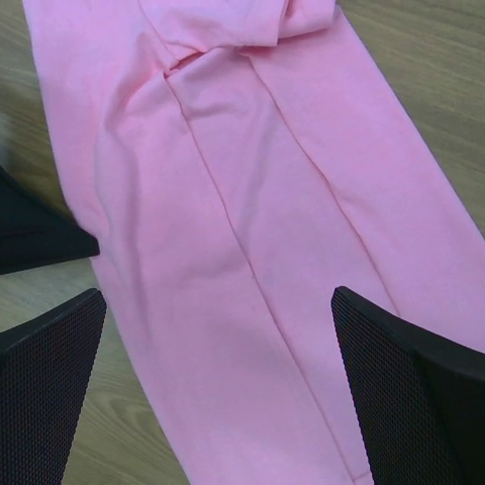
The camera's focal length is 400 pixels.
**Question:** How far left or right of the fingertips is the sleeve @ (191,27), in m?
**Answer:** 0.022m to the left, more or less.

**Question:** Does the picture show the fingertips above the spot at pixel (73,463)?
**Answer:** Yes.

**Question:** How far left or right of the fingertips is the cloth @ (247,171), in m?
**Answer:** 0.018m to the right, more or less.

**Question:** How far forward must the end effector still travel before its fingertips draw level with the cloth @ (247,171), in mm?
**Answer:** Close to 143mm.

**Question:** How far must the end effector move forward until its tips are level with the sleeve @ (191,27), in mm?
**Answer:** The sleeve @ (191,27): 225mm.

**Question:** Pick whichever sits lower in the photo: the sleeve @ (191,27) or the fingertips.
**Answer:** The fingertips are lower in the photo.

